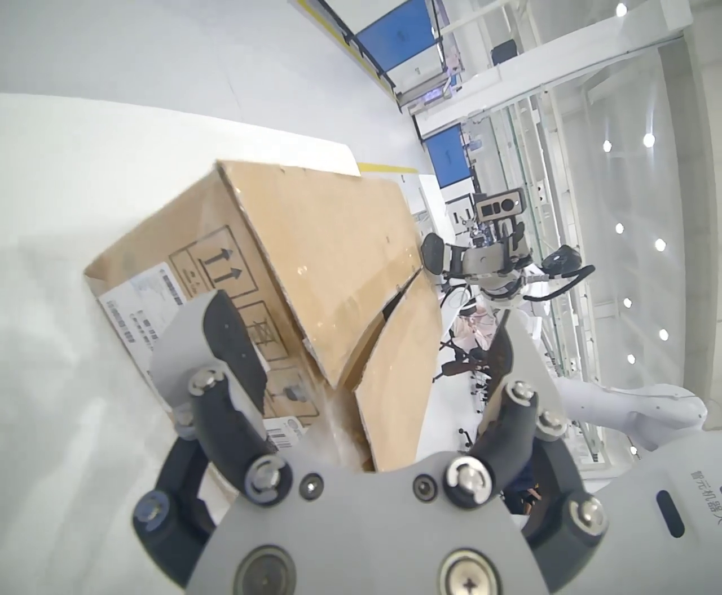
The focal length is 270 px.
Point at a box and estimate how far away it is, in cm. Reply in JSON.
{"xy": [309, 253], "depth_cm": 15.1}
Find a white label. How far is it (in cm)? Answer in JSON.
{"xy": [286, 433], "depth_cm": 16.1}
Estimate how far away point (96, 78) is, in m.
0.729
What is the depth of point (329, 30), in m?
2.638
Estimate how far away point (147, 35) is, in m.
0.905
